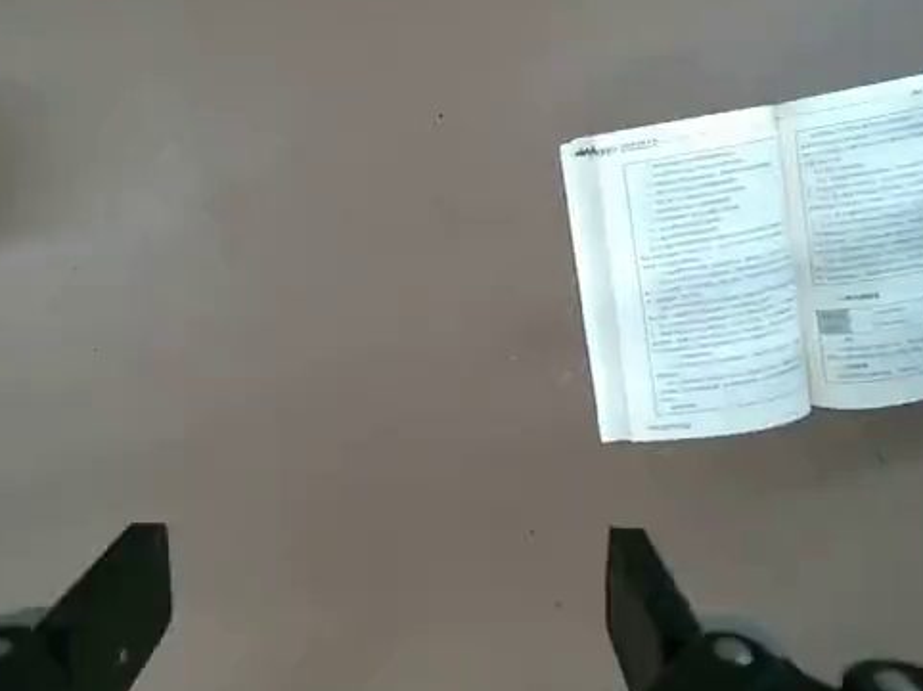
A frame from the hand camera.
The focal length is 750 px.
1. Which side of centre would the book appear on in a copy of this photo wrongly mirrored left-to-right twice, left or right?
Right.
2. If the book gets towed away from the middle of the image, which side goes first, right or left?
Right.
